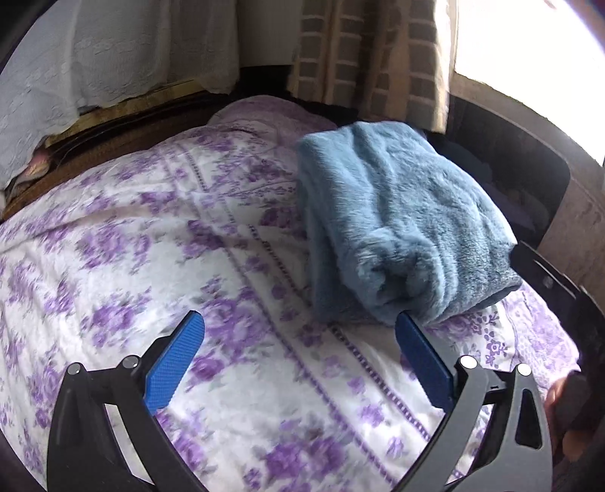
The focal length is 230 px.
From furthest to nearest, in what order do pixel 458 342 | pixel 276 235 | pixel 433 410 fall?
1. pixel 276 235
2. pixel 458 342
3. pixel 433 410

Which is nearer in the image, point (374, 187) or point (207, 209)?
point (374, 187)

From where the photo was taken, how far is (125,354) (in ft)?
0.353

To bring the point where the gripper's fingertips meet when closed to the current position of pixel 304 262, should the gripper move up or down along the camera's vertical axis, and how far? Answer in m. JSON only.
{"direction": "up", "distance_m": 0.023}

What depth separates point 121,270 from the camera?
15.6 cm

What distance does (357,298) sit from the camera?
13.4cm

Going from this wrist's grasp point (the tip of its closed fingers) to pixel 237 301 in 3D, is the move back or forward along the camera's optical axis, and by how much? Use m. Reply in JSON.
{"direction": "forward", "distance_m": 0.022}

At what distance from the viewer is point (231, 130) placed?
0.974ft

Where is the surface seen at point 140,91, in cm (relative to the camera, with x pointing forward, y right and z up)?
(33.4, -35.2, 34.9)

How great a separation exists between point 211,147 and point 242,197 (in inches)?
4.02

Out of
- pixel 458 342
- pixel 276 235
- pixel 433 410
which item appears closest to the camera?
pixel 433 410

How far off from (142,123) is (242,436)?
1.923 ft

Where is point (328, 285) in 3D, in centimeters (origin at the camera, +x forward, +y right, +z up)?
(14.1, 1.8, -2.3)

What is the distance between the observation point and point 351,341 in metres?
0.136

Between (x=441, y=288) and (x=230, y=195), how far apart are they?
0.210m

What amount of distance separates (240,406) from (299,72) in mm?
436

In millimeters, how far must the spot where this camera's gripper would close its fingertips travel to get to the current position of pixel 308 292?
35

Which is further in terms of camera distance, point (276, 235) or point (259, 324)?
point (276, 235)

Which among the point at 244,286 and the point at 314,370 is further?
the point at 244,286

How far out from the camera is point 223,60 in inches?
16.77

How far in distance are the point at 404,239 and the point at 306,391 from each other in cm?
9.5

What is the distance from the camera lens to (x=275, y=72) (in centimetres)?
47.2

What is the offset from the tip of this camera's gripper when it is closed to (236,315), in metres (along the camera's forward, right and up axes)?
(0.014, -0.041, -0.009)

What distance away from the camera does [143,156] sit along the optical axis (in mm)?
248

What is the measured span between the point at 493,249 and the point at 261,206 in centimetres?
20.9

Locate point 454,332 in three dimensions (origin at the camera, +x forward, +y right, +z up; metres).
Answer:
(0.134, 0.114, -0.062)

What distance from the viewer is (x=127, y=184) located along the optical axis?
0.201m
